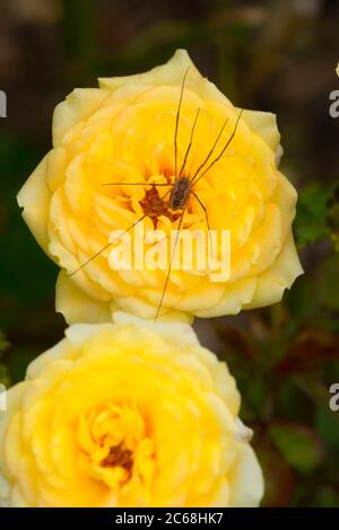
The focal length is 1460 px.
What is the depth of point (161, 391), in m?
0.284
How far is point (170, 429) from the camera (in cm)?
28.1
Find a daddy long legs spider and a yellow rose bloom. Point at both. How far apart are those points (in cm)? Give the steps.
Daddy long legs spider: at (175, 190), depth ~ 30.5 cm
Yellow rose bloom: at (147, 158), depth ~ 30.7 cm
Difference in the image plane ~ 0.9 cm
Depth difference = 30.7 - 30.5 = 0.2 cm
Straight-line distance = sqrt(difference in the image plane**2 + depth difference**2) = sqrt(0.9**2 + 0.2**2) = 0.9 cm
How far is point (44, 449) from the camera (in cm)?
28.3
